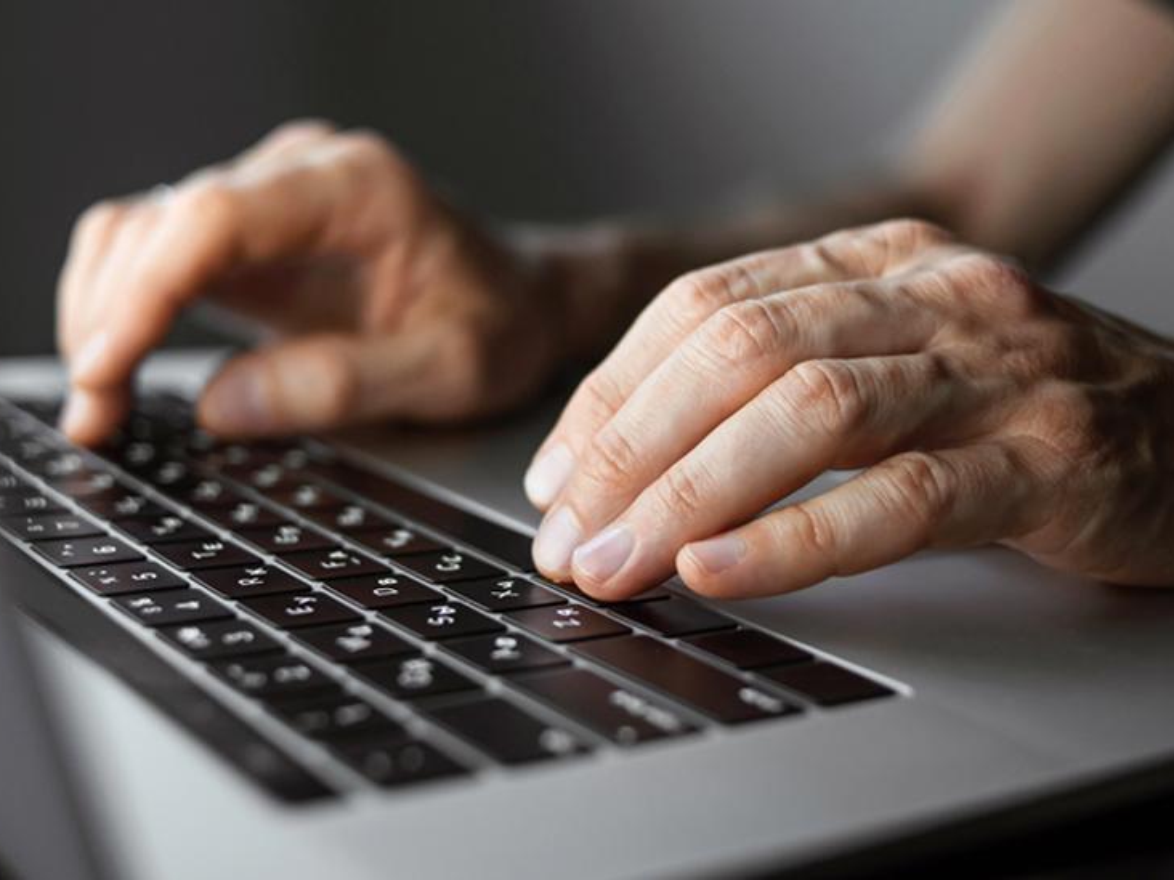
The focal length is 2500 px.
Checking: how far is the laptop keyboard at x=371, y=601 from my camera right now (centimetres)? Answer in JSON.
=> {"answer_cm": 52.3}
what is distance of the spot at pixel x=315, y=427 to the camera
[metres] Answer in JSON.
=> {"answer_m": 0.720}
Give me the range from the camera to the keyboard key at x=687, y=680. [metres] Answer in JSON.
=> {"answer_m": 0.482}
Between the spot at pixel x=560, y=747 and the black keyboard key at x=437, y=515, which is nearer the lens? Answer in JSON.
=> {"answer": "spot at pixel x=560, y=747"}
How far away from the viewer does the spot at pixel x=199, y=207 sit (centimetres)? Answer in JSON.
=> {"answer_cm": 69.3}
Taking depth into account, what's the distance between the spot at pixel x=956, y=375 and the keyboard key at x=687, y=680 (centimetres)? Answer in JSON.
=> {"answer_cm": 10.8}
